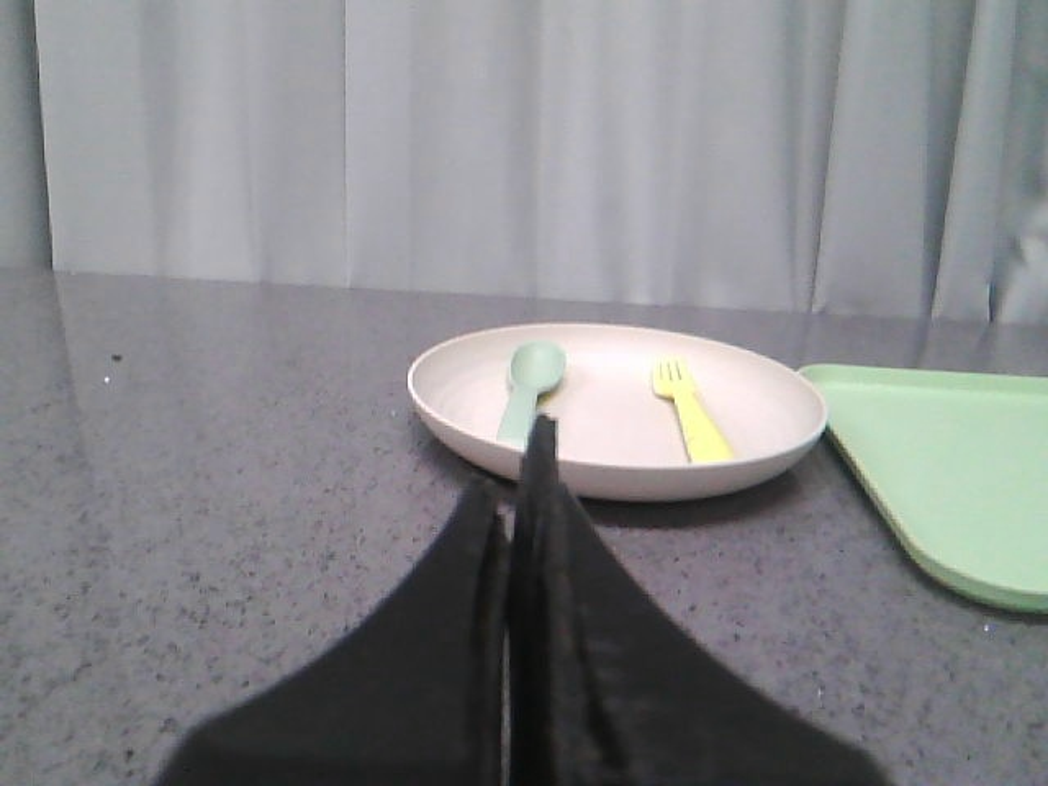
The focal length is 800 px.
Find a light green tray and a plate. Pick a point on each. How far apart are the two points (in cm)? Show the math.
Light green tray: pixel (944, 446), depth: about 45.5 cm
Plate: pixel (619, 446), depth: about 42.8 cm
Difference in the image plane: about 18.5 cm
Depth difference = 45.5 - 42.8 = 2.7 cm
Straight-line distance = sqrt(difference in the image plane^2 + depth difference^2) = sqrt(18.5^2 + 2.7^2) = 18.7 cm
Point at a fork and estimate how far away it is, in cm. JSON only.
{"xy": [672, 377], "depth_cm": 51.0}
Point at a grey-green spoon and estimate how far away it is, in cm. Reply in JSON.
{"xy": [536, 367], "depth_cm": 49.9}
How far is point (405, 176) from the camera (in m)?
0.74
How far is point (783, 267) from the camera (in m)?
0.75
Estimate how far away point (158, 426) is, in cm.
44.3
